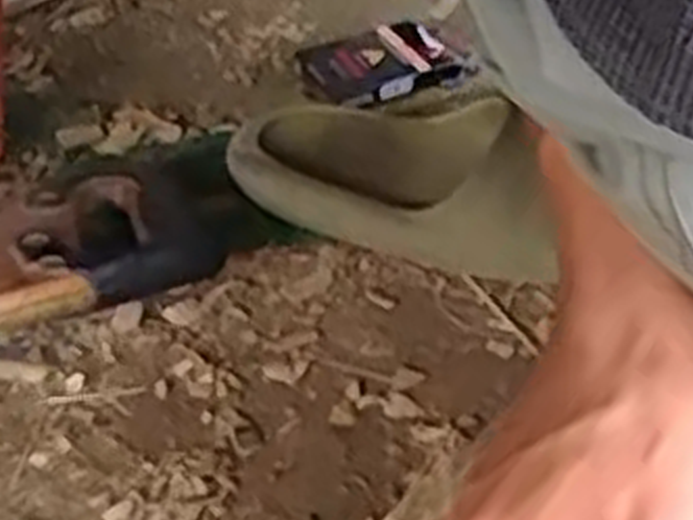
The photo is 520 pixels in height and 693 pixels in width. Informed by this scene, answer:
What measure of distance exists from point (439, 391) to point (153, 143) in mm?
272

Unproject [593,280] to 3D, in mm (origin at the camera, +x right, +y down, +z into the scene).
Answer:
(64, 6, 355)

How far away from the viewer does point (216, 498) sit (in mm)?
583

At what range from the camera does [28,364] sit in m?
0.638

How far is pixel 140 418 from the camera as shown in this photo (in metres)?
0.631

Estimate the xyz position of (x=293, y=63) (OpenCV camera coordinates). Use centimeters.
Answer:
(-4.0, -14.1, 92.8)

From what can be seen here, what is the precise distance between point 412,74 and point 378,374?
0.961 ft

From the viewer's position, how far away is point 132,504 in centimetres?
57.8

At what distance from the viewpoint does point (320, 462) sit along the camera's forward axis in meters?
0.612

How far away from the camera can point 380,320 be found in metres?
0.699

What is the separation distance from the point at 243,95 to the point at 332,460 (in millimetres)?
343

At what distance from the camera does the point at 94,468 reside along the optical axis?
596 mm

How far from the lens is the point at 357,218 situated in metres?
0.716

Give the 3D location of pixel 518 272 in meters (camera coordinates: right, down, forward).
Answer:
(0.090, 0.007, 0.709)

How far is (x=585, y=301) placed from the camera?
35.5 centimetres

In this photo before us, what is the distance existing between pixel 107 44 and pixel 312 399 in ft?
1.300
